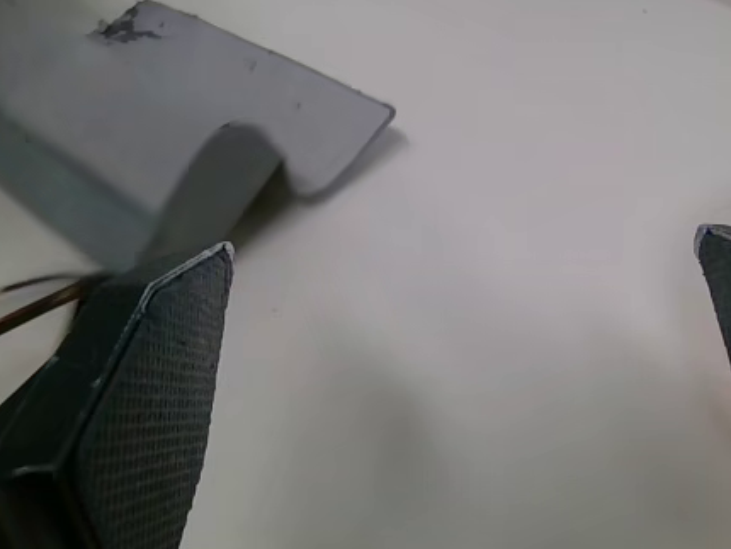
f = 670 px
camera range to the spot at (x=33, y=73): 26.8 centimetres.
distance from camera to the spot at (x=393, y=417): 18.7 centimetres.
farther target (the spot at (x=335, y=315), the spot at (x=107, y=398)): The spot at (x=335, y=315).
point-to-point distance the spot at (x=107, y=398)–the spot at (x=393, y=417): 13.0 centimetres.
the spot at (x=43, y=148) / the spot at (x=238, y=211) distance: 7.7 centimetres.
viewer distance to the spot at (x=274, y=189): 25.2 centimetres.
